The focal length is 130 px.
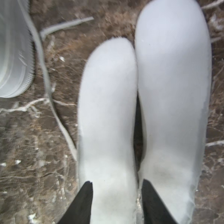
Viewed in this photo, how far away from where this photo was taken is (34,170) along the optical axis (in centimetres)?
19.2

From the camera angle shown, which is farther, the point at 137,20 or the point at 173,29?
the point at 137,20

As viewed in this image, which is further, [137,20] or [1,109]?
[1,109]

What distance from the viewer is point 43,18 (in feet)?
0.678

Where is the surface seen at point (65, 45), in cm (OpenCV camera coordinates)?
(-7.1, -9.4, 19.5)

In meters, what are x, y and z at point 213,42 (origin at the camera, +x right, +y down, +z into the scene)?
(0.125, -0.079, 0.153)

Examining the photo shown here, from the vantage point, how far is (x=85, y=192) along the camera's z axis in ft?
0.257

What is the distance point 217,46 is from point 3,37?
26.0cm

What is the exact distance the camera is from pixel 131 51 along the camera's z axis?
154mm

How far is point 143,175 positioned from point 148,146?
0.034 m

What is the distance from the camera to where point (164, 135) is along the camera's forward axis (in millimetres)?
129

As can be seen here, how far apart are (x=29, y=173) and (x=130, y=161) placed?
0.159 metres

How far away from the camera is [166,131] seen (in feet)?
0.423

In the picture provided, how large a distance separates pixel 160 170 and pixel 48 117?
16.8cm

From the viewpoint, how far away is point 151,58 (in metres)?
0.145

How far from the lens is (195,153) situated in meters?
0.124

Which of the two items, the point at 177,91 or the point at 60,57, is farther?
the point at 60,57

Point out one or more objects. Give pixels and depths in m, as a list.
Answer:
- slim white foam insole (108, 101): 0.162 m
- wider white insole (172, 87): 0.133 m
